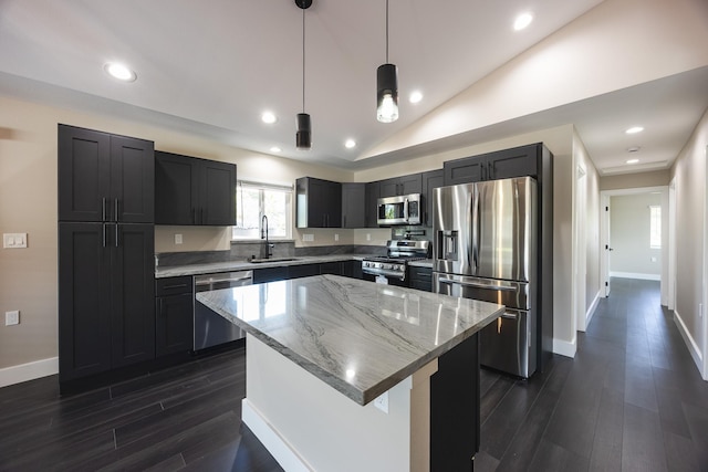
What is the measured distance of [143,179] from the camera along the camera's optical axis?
2.71 metres

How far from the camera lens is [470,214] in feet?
9.30

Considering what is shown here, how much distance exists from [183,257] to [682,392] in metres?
4.97

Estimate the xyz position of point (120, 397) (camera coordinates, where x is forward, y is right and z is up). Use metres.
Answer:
(2.32, -1.91, -1.32)

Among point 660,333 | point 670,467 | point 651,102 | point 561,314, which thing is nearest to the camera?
point 670,467

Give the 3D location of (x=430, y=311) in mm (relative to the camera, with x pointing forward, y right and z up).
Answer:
(1390, 375, -367)

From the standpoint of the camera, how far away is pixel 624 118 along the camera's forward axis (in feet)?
9.08

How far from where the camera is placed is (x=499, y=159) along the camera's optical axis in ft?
9.44

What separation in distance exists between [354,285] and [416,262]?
1.83m

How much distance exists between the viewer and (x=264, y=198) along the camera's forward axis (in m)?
4.25

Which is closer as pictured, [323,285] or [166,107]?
[323,285]

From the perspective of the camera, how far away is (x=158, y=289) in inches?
109

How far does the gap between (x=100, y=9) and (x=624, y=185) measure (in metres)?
7.73

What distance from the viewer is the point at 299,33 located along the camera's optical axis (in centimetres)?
224

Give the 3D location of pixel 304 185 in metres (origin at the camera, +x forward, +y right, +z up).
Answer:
(4.39, -0.76, 0.78)

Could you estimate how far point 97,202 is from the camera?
97.6 inches

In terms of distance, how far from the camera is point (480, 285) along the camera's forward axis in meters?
2.77

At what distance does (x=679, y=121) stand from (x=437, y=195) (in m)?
2.42

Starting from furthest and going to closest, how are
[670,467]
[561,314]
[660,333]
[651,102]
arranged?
[660,333], [561,314], [651,102], [670,467]

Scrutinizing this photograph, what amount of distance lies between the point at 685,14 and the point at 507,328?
8.62 feet

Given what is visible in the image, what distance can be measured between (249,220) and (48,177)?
2.00 meters

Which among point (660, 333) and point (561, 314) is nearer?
point (561, 314)

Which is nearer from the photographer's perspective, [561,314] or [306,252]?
[561,314]
